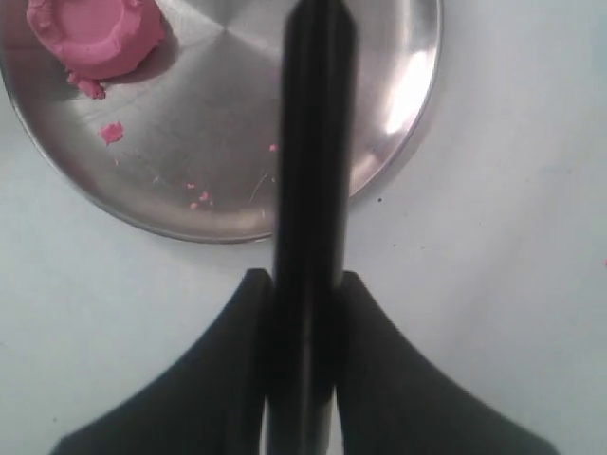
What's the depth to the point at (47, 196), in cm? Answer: 29.2 centimeters
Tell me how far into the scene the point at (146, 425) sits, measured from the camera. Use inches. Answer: 2.5 inches
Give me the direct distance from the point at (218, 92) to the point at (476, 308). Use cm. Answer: 21.4 centimeters
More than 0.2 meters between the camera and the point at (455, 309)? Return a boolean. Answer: true
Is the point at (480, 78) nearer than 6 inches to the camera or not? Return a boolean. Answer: false
